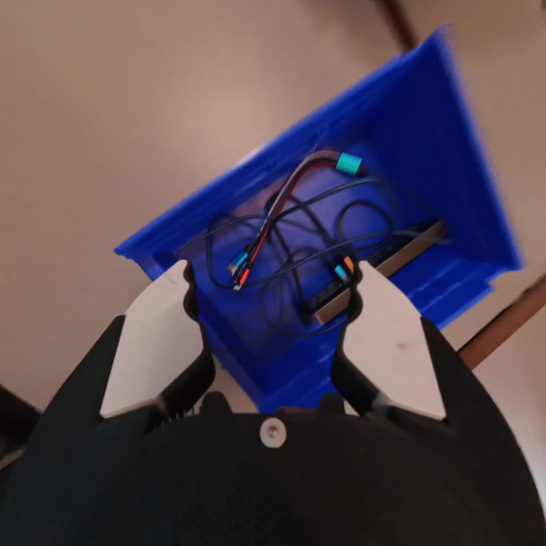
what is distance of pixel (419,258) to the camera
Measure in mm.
298mm
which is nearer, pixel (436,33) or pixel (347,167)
pixel (436,33)
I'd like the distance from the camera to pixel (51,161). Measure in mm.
226mm
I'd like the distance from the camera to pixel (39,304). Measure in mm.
245mm
